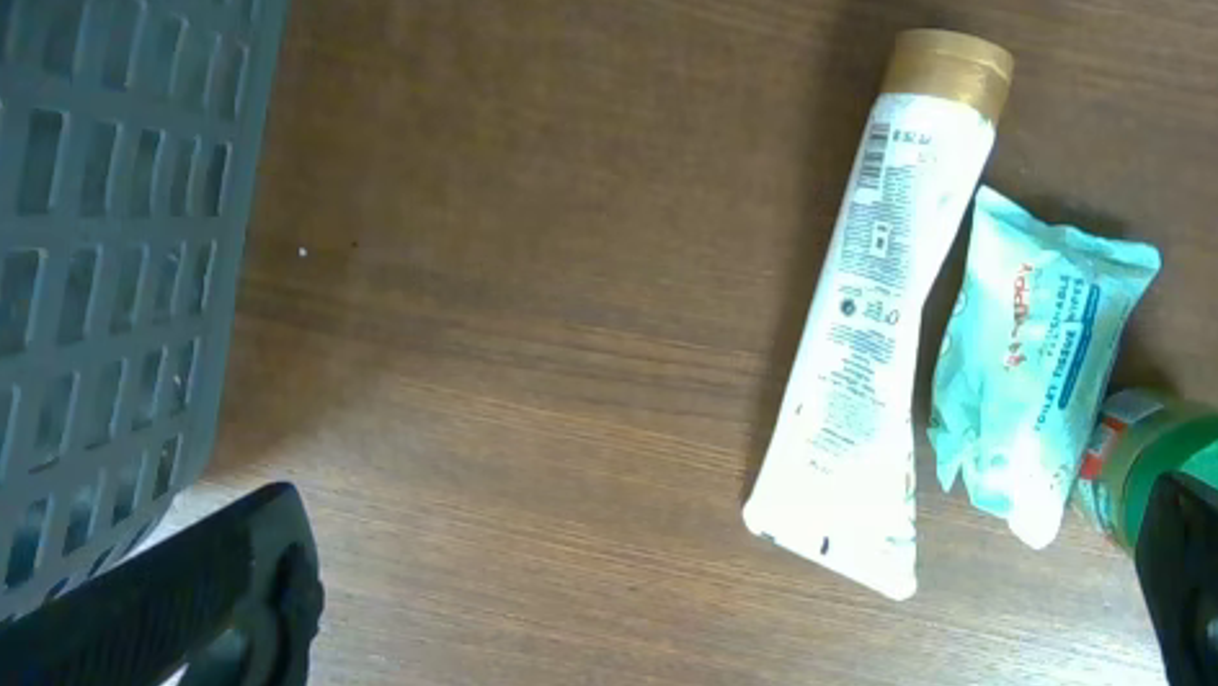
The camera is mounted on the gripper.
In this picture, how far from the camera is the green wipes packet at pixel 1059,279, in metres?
Approximately 0.321 metres.
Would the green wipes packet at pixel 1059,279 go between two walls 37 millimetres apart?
No.
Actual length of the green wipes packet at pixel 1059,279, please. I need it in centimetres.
Approximately 11.5 centimetres.
